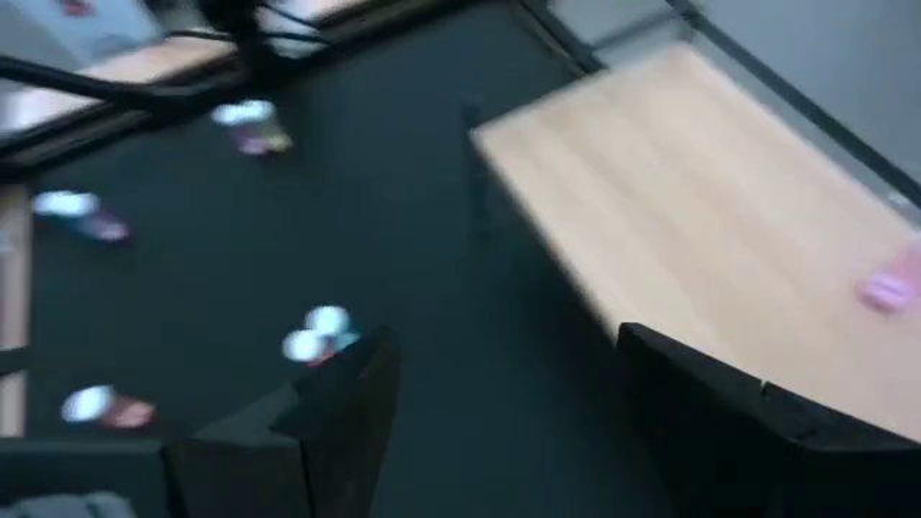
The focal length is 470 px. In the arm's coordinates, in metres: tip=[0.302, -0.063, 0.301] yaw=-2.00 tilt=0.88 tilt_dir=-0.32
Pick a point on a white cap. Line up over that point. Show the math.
White cap: pixel (88, 403)
Where the gripper would land: (526, 470)
Offset right in the image ≈ -0.355 m
Offset up in the image ≈ 0.047 m
Image right, in the arm's axes = (cos(yaw), sin(yaw)) = (cos(-2.00), sin(-2.00)) = (-0.416, -0.909)
Image up, in the arm's axes = (-sin(yaw), cos(yaw)) = (0.909, -0.416)
Move = offset right * image right + offset up * image up = -0.355 * (-0.416, -0.909) + 0.047 * (0.909, -0.416) = (0.190, 0.303) m
New position = tip + move = (0.302, -0.063) + (0.190, 0.303) = (0.492, 0.240) m
Length of the move = sqrt(0.190^2 + 0.303^2) = 0.358 m
Lined up before the move (within 0.02 m)? 0.358 >= 0.02, so no
